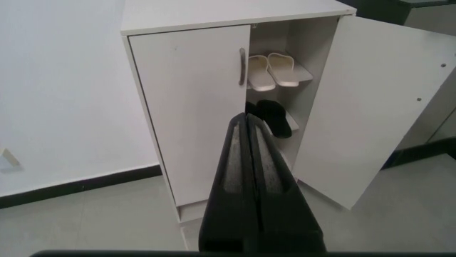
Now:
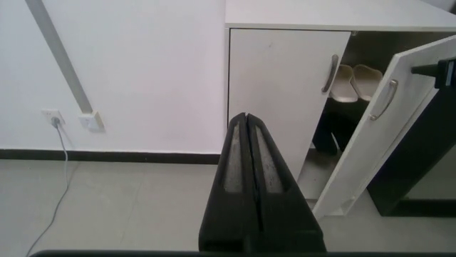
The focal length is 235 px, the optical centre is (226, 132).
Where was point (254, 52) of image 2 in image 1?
[159, 57]
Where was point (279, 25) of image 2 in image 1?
[178, 26]
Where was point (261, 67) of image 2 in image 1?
[172, 71]
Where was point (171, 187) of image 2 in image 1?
[117, 210]
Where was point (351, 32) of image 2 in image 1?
[251, 25]
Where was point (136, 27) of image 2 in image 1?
[29, 46]
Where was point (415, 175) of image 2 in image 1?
hidden
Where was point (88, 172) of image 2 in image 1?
[12, 219]
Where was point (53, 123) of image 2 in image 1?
out of view
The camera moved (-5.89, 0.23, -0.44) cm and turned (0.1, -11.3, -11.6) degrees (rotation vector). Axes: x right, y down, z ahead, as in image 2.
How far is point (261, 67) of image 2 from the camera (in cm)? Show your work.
Same point in image 1: (172, 71)
Lens distortion: small
With the camera's turn undone = (172, 71) rotated by (-0.1, 11.3, 11.6) degrees = (232, 68)
Parallax in x = 232 - 261 = -29 px
Pixels from centre = 232 - 226 = 6 px
Depth = (focal length * move right - pixels from centre * move ahead) / parallax = (235 * (-5.89) - 6 * (-0.44)) / (-29) = (-1384.15 - (-2.64)) / (-29) = -1381.51 / (-29) = 47.6 cm
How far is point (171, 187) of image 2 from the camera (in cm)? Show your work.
Same point in image 1: (117, 210)
Lens distortion: small
With the camera's turn undone = (117, 210) rotated by (-0.1, 11.3, 11.6) degrees = (157, 187)
Parallax in x = 157 - 171 = -14 px
Pixels from centre = 157 - 226 = -69 px
Depth = (focal length * move right - pixels from centre * move ahead) / parallax = (235 * (-5.89) - (-69) * (-0.44)) / (-14) = (-1384.15 - 30.36) / (-14) = -1414.51 / (-14) = 101.0 cm
